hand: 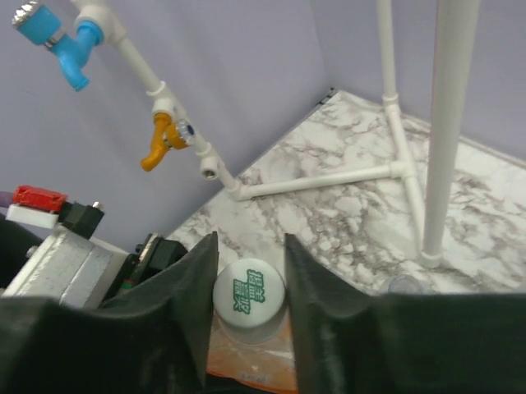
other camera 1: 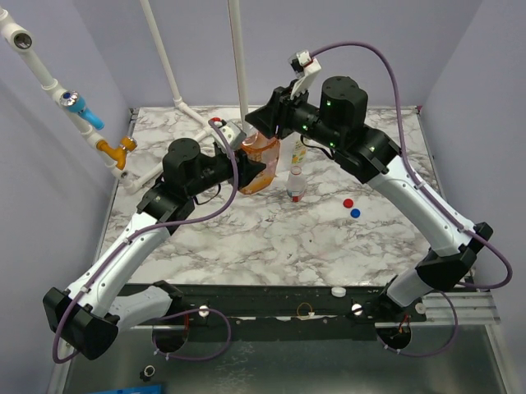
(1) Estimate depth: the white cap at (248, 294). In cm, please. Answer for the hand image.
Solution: 12.2 centimeters
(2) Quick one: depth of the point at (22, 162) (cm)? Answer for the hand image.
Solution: 53.0 centimeters
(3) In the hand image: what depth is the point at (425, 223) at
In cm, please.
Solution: 43.5 centimeters
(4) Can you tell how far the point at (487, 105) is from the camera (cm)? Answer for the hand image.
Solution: 56.5 centimeters
